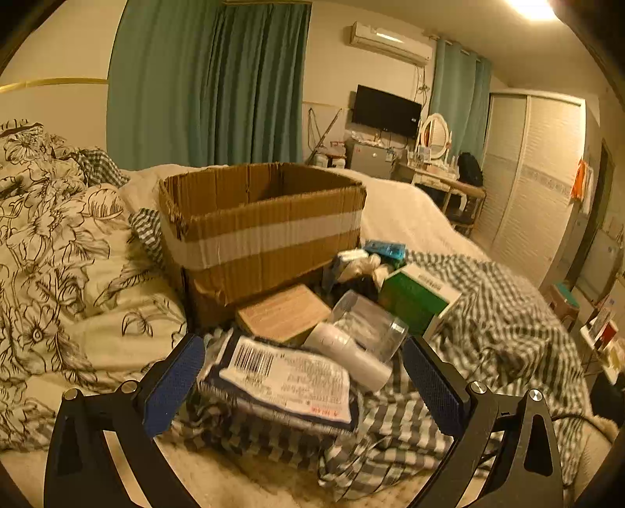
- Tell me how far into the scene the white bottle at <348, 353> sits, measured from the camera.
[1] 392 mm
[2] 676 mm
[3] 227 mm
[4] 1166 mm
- 3
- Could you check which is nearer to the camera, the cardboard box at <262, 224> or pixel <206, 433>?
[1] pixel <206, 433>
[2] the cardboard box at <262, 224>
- 1
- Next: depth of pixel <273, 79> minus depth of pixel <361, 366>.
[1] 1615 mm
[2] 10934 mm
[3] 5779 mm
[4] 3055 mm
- 1
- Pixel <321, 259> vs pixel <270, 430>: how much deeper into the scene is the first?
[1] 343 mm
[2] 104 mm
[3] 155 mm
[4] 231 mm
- 3
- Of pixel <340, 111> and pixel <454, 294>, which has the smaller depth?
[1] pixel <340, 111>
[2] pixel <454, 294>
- 2
